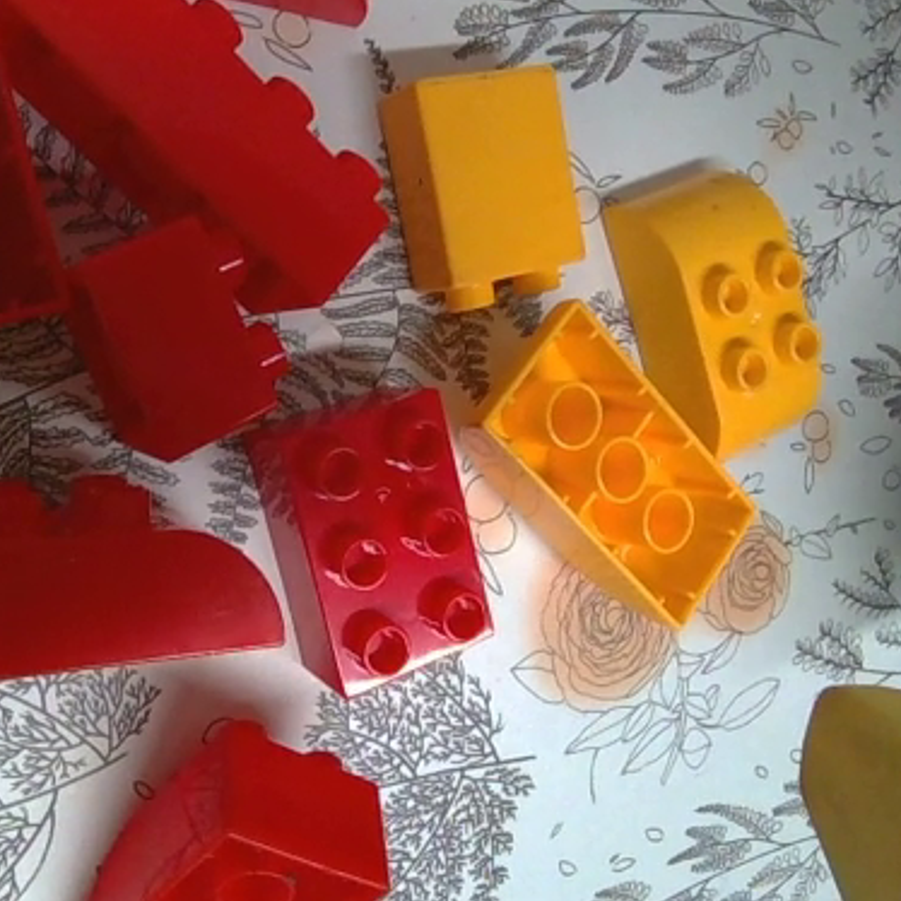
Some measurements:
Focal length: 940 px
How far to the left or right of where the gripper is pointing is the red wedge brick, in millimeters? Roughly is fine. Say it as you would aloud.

left: fifteen millimetres

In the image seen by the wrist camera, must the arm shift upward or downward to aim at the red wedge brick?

down

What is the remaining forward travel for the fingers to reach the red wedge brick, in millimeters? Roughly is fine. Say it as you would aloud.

twenty-seven millimetres

